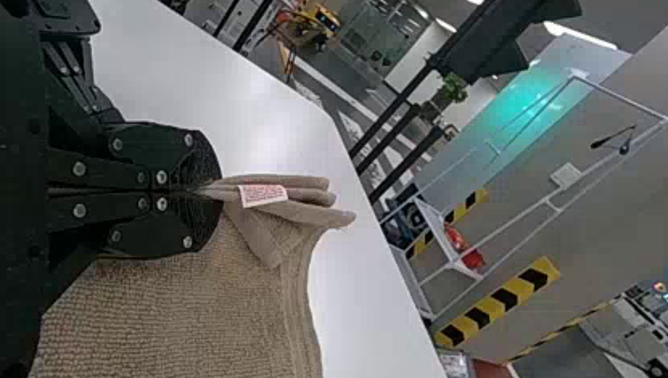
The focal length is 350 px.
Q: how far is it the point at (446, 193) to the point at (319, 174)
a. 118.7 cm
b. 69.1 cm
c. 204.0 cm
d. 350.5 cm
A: c
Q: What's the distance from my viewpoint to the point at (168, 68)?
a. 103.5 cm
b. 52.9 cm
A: b
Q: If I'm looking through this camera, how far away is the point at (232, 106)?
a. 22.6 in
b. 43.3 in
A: a
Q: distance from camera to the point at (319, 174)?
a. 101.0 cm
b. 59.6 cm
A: b
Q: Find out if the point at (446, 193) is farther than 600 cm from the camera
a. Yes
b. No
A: b
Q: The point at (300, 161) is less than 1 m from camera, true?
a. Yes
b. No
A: a
